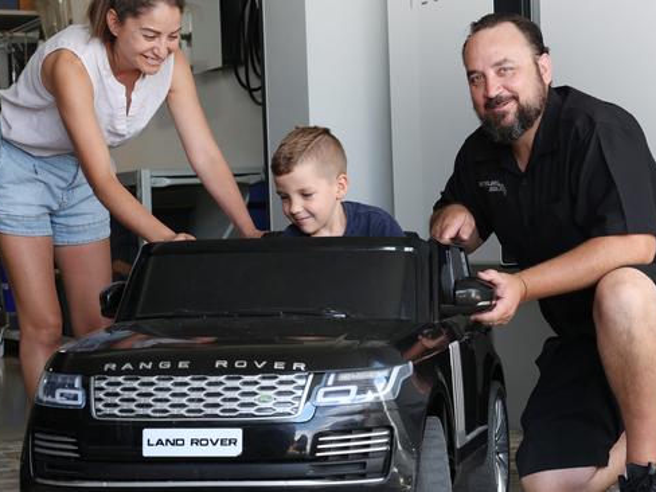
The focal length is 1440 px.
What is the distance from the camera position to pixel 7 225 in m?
4.13

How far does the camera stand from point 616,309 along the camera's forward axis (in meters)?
3.56

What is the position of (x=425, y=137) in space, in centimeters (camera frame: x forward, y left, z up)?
(585, -40, 44)

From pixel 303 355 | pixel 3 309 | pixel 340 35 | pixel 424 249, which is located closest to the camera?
pixel 303 355

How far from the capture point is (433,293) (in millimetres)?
3480

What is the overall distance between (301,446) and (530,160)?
1418 millimetres

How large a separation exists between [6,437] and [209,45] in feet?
8.76

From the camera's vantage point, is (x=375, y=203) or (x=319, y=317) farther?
(x=375, y=203)

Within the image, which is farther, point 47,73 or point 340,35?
point 340,35

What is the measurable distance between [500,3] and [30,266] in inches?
86.6

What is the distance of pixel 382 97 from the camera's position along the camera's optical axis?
6300 millimetres

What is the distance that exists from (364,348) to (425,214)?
296 cm

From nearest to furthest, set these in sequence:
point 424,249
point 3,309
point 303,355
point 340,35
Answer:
point 303,355, point 424,249, point 340,35, point 3,309

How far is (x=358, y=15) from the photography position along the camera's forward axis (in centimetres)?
627

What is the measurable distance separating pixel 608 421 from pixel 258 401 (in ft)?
4.72

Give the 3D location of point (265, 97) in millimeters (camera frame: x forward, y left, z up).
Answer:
(6634, 288, 685)

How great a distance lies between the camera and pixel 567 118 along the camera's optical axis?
3873 mm

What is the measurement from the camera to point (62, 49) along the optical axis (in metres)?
4.01

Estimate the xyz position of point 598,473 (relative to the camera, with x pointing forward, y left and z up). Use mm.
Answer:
(3894, -731, -615)

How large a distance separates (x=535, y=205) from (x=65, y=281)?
143 cm

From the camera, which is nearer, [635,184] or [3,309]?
[635,184]

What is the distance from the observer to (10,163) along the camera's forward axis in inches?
164

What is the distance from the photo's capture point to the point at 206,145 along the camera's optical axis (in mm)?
4344
